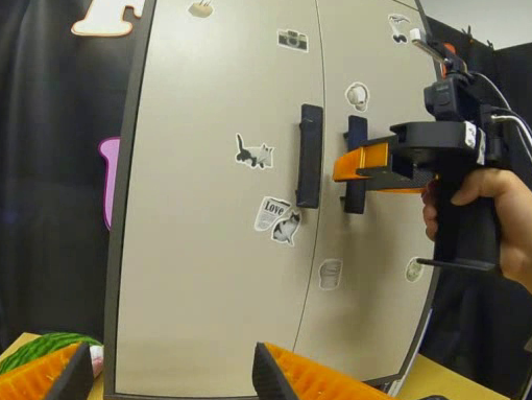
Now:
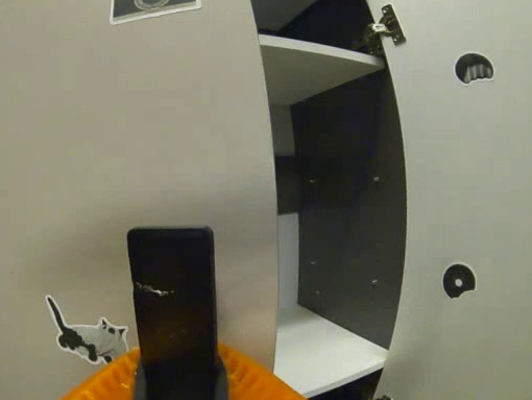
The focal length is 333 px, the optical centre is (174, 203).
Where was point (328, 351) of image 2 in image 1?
hidden
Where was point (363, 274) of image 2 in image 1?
hidden
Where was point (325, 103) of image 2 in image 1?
hidden
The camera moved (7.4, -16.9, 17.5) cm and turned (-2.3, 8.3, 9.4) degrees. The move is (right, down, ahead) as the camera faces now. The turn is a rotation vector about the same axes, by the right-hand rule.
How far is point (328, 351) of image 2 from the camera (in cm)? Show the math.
Match in image 1: hidden, so can't triangulate
Depth by eye ≈ 39.4 cm
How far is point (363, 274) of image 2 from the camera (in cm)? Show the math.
Match in image 1: hidden, so can't triangulate
Depth by eye ≈ 40.7 cm
